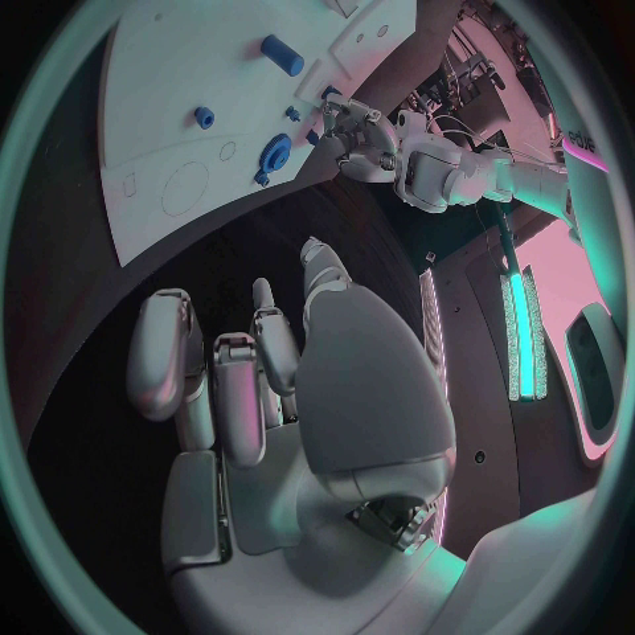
Prompt: Next: depth of the point at 398,244 minus depth of the point at 160,249. Round it.
Response: 7 ft

Prompt: In this picture, how far from the camera is the point at 228,209? Round it.
Response: 1 ft

Prompt: Can you tell how far the point at 422,240 is from the camera? Round it.
Response: 7 ft

